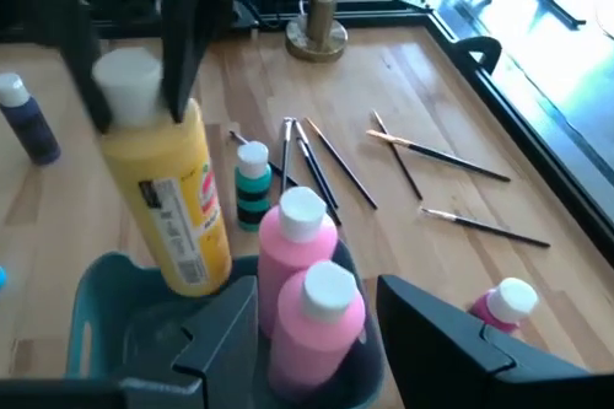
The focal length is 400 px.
With fake shallow focus locked on the nearest part of the scene, which of the teal-banded jar or the yellow bottle at pixel 154,149 would look crisper?
the yellow bottle

Which horizontal direction in the image must a gripper holding the pink squeeze bottle at pixel 504,306 go to deliver it to the teal-banded jar, left or right?
left

When shrinking the frame from the left edge only, which survives the crop longest, the pink squeeze bottle at pixel 504,306 or the teal-banded jar?
the pink squeeze bottle

If the photo were flipped upside down, which of the pink squeeze bottle at pixel 504,306 or the teal-banded jar would end up nearer the bottom edge?
the teal-banded jar

If a printer prints this photo starting from its top edge, which of the teal-banded jar or the pink squeeze bottle at pixel 504,306 gets printed first?
the teal-banded jar

If only the left half of the picture were blacked out, would the yellow bottle at pixel 154,149 be mostly blacked out too?
yes

